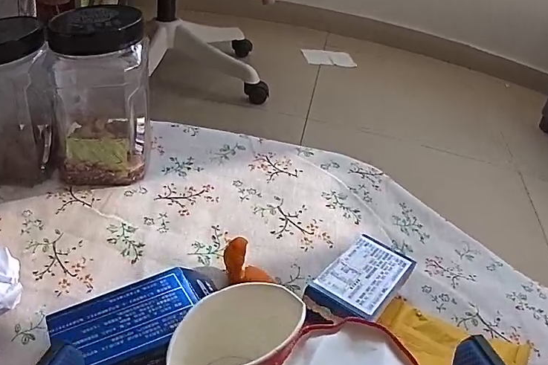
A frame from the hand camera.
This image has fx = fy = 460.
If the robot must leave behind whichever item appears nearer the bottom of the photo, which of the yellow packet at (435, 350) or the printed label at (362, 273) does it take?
the printed label
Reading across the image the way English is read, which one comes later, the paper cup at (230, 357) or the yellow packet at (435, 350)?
the yellow packet
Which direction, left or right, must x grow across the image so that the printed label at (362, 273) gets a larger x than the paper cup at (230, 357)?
right
